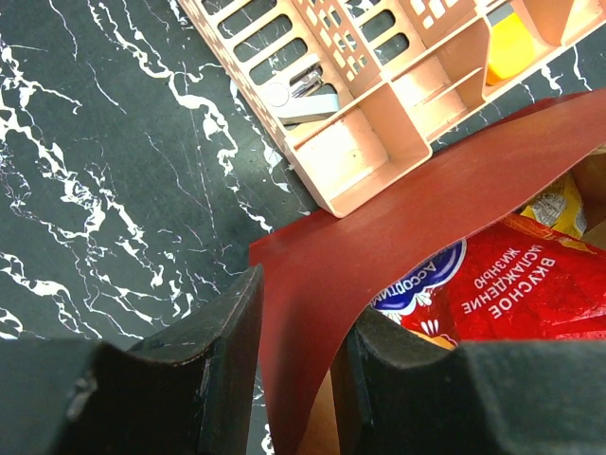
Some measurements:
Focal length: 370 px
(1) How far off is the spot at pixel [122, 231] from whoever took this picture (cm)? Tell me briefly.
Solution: 34.3 cm.
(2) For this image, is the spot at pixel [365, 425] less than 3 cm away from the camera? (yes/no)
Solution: No
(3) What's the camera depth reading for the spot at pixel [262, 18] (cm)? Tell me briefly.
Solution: 32.3 cm, roughly.
